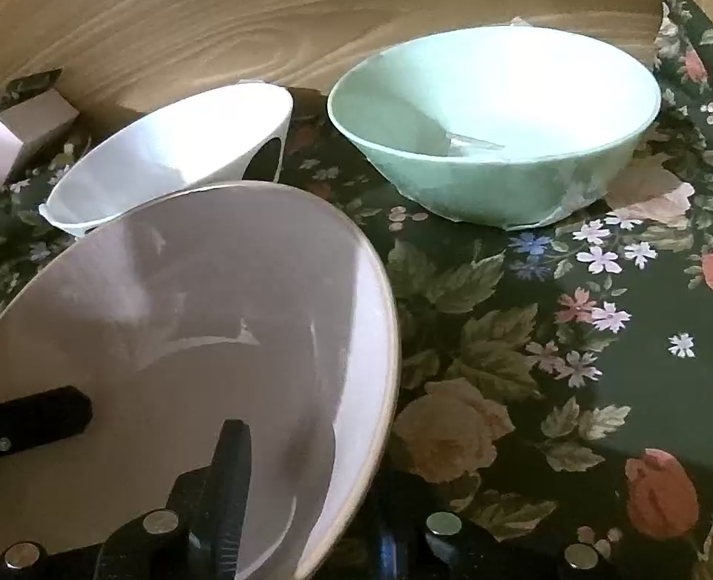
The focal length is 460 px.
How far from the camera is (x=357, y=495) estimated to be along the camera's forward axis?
0.071m

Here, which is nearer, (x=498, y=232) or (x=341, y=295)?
(x=341, y=295)

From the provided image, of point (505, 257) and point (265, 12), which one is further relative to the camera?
point (265, 12)

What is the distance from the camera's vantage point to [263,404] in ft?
0.453

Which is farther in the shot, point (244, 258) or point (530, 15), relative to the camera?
point (530, 15)

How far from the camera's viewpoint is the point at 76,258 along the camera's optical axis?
0.156 meters

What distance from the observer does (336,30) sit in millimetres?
247

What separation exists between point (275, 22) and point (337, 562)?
0.278 m

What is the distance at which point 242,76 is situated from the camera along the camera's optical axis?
27.4 centimetres

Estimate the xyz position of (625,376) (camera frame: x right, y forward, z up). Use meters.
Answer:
(0.087, 0.128, -0.026)

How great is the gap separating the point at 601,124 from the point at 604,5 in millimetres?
103

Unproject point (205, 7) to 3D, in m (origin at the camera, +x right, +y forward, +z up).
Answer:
(-0.087, 0.235, 0.178)

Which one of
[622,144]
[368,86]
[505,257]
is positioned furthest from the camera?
[368,86]

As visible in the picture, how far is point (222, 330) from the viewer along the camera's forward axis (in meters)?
0.157

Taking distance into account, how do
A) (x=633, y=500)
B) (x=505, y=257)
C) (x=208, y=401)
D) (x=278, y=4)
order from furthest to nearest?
1. (x=278, y=4)
2. (x=505, y=257)
3. (x=208, y=401)
4. (x=633, y=500)

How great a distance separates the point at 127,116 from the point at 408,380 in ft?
0.941

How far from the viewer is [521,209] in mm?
156

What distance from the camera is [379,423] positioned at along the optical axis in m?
0.078

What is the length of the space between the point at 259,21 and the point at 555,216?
20.6 centimetres

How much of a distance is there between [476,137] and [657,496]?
7.35 inches

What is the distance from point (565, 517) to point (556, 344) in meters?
0.057

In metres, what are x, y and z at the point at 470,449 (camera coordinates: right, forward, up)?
(0.035, 0.128, -0.047)

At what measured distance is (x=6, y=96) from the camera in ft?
0.733
